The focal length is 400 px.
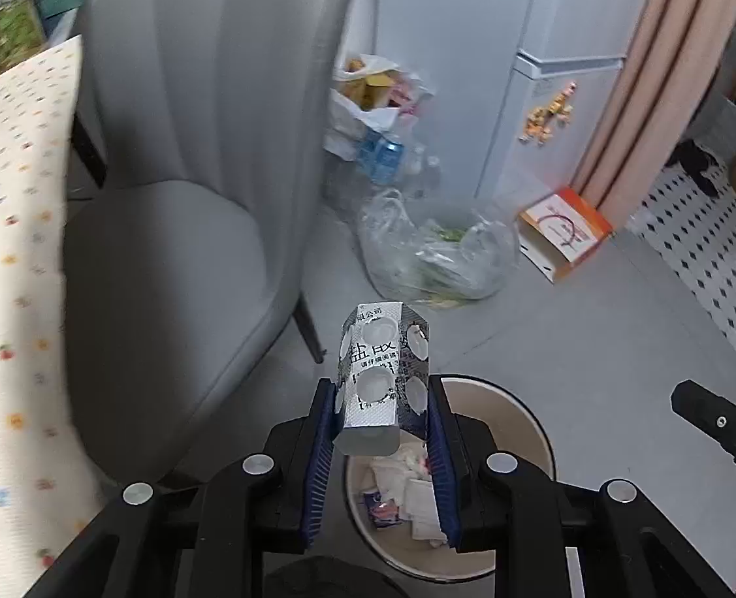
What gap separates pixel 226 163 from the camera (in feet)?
1.762

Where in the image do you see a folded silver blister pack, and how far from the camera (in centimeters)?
(383, 375), 10.9 centimeters

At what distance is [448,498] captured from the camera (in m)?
0.075

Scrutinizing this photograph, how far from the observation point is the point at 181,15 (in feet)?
1.326

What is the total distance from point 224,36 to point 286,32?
0.573ft

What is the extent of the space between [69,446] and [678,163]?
2389 mm

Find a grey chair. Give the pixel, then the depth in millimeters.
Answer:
(220, 145), 525 millimeters

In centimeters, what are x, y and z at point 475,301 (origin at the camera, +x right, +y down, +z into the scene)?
(27.8, 0.6, 102.2)

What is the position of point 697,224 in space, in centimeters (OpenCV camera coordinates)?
(144.4, -31.4, 130.0)

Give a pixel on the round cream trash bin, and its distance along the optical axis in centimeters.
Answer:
(533, 444), 43.9 centimeters

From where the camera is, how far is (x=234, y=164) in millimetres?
524

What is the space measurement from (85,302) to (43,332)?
393mm

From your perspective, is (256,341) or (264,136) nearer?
(264,136)

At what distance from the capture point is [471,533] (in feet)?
0.207

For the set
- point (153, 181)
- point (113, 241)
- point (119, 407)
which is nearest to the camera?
point (119, 407)

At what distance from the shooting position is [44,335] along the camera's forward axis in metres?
0.146

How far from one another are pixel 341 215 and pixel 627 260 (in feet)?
3.123

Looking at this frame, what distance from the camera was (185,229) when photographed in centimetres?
54.0

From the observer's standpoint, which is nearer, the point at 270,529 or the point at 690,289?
the point at 270,529

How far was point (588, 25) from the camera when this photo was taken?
23.38 inches
